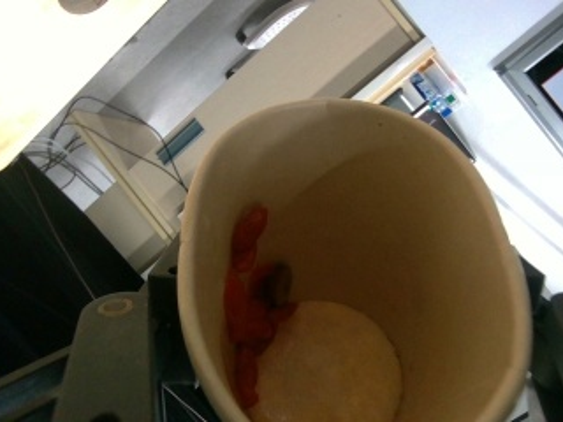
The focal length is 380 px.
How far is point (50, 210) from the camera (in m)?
1.302
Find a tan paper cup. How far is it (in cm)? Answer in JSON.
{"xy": [384, 232], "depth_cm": 12.8}
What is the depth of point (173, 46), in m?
1.596
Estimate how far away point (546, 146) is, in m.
1.274
